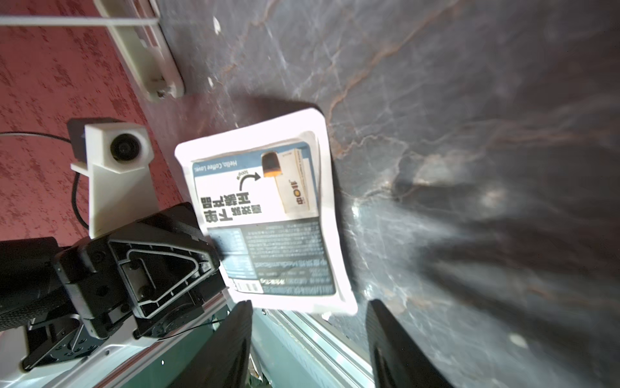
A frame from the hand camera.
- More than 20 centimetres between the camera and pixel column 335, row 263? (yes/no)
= No.
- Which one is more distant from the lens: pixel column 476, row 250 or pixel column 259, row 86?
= pixel column 259, row 86
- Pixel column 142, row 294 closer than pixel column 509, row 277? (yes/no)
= No.
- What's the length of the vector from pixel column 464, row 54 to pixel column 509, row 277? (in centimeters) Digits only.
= 6.9
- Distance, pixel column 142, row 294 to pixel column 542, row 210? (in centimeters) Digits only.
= 22.6
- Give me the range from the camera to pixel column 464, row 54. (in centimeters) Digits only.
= 6.0
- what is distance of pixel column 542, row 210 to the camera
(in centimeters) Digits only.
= 6.1
